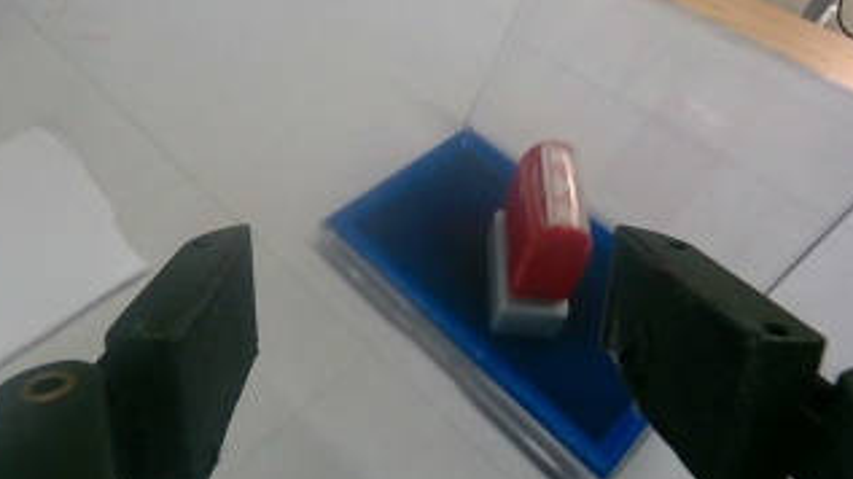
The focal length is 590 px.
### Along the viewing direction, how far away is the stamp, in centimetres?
approximately 17.8 cm

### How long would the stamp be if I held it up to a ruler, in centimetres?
approximately 6.6 cm

